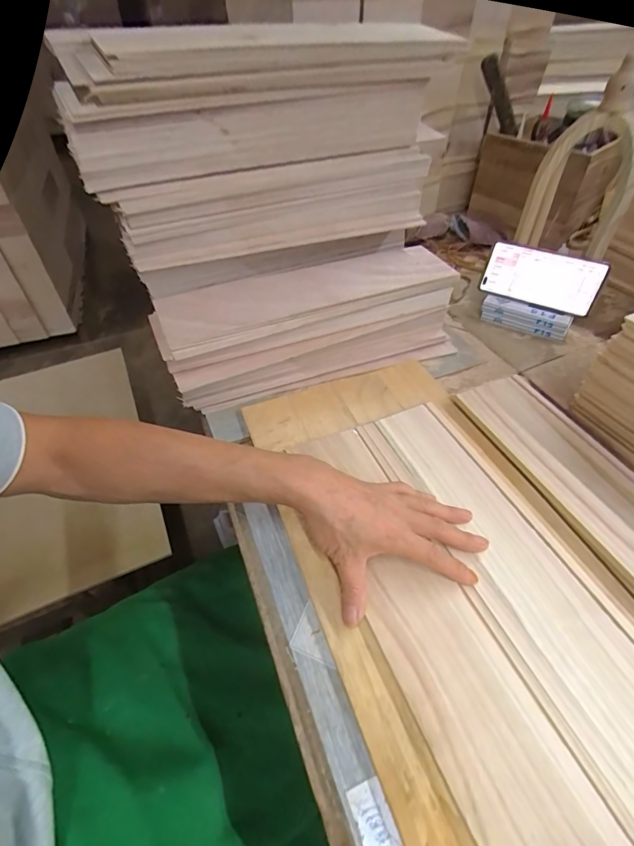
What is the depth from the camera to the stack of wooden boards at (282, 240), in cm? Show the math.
Opposite edges: (46, 45), (465, 45)
Real size across the view ≈ 47.8 cm
Size in the image = 465 − 46 = 419 px
Focal length ≈ 410 px
Depth = focal length × real size ÷ size in the image = 410 × 47.8 ÷ 419 = 46.8 cm
